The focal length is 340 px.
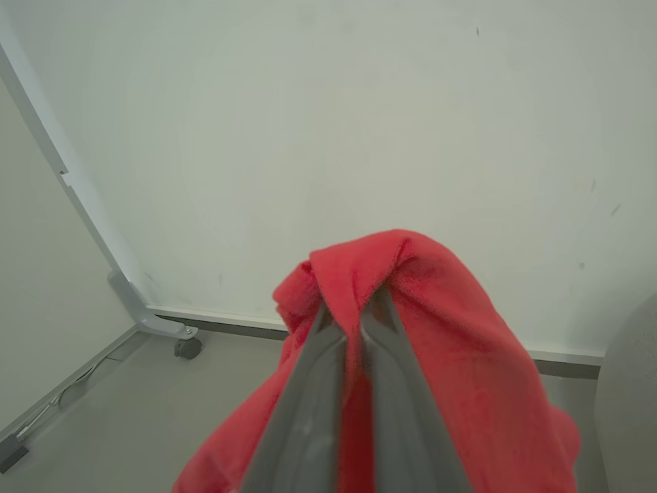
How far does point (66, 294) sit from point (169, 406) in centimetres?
34.8

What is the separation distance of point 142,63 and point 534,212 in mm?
708

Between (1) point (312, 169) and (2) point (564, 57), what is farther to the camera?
(1) point (312, 169)

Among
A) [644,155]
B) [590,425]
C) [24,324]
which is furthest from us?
[24,324]

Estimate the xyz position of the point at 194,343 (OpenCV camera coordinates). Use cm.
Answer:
(-34.0, 24.9, 87.7)

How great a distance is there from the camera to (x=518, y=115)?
413 mm

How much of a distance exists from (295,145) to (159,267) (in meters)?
0.572

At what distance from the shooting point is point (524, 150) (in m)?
0.427

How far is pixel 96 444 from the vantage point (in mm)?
722

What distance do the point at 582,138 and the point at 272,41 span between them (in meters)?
0.452

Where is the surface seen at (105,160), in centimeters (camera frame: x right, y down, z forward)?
(-49.5, -19.1, 81.1)

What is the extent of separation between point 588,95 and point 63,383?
114.1cm

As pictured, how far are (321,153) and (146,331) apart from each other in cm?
70.3

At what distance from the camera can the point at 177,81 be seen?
625mm

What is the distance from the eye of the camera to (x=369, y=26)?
0.449m

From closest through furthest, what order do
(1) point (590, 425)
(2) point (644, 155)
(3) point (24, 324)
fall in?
(2) point (644, 155) < (1) point (590, 425) < (3) point (24, 324)

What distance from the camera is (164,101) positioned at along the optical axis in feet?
2.165

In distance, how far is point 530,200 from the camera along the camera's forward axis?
0.449 meters

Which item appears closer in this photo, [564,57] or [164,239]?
[564,57]

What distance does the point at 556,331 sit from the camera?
519 mm

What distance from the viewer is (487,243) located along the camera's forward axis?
506 millimetres

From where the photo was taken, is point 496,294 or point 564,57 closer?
point 564,57

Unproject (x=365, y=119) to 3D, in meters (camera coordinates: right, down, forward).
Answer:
(0.057, -0.190, 0.507)
